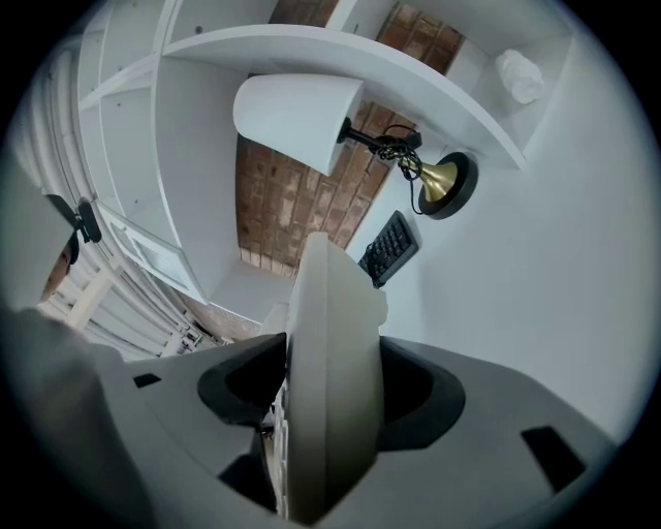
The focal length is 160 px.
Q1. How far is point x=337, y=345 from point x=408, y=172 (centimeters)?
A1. approximately 28.7 cm

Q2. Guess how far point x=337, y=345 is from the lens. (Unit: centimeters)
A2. approximately 6.9 cm

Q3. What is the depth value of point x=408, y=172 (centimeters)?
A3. approximately 23.3 cm

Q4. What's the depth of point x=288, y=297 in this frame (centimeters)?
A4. approximately 64.9 cm

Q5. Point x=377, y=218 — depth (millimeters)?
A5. approximately 409 mm

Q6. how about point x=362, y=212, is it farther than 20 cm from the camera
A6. yes

